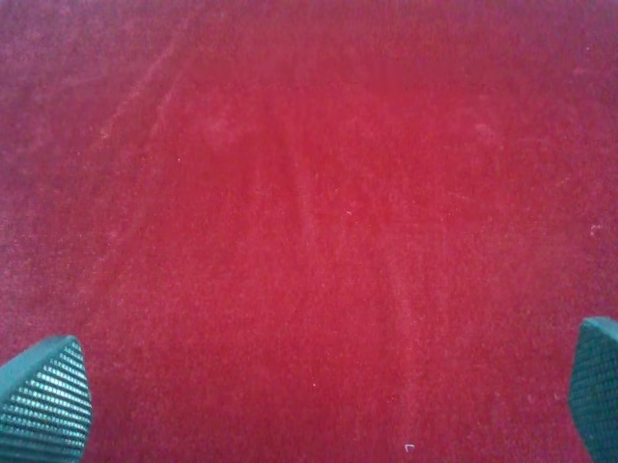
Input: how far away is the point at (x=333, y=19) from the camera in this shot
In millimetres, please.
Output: Approximately 570 millimetres.
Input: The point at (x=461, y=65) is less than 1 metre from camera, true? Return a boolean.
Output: True
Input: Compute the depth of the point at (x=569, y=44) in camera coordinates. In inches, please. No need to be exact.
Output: Approximately 22 inches.
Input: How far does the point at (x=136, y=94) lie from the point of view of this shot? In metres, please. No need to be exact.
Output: Approximately 0.50 metres.
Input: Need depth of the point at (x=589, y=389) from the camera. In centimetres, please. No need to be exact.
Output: Approximately 11 centimetres.
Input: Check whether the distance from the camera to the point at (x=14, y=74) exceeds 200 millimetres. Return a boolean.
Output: True
